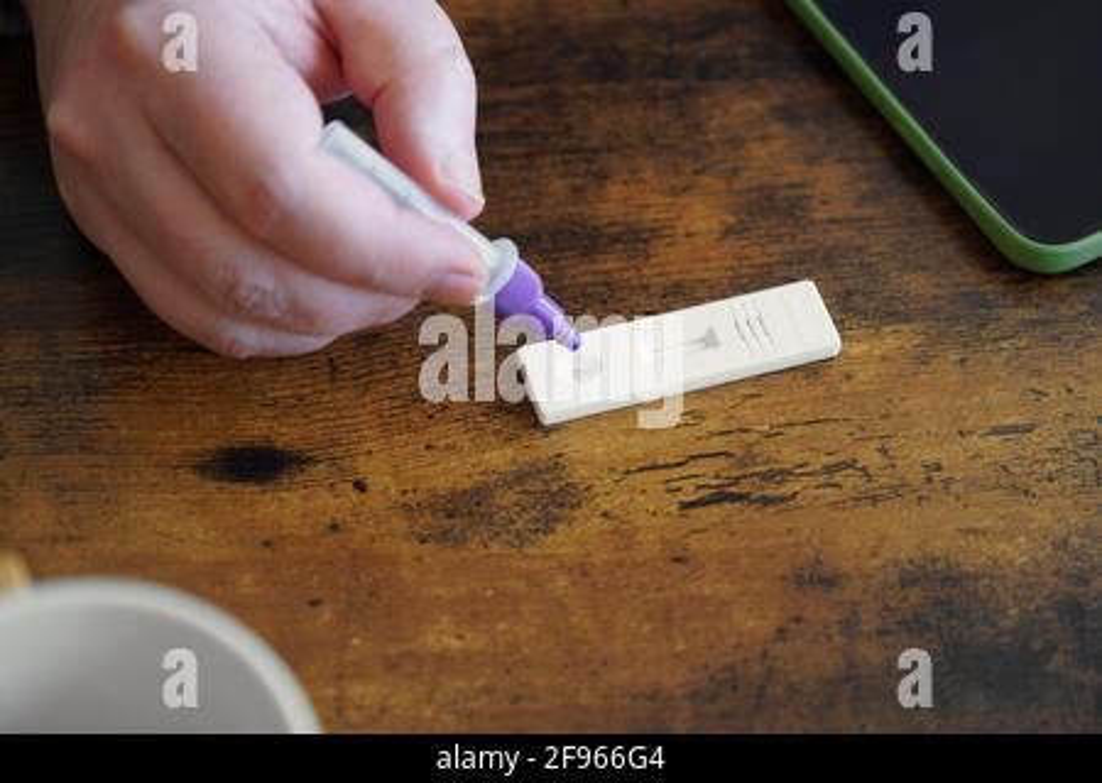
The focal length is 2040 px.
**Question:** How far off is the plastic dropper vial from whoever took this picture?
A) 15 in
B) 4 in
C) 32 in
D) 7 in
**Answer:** A

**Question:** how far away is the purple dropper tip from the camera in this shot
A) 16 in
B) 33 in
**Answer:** A

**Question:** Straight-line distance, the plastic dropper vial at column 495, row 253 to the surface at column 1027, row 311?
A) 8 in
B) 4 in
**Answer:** B

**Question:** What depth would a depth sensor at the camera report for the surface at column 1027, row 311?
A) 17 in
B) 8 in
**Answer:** A

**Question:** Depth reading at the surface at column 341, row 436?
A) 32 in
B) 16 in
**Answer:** B

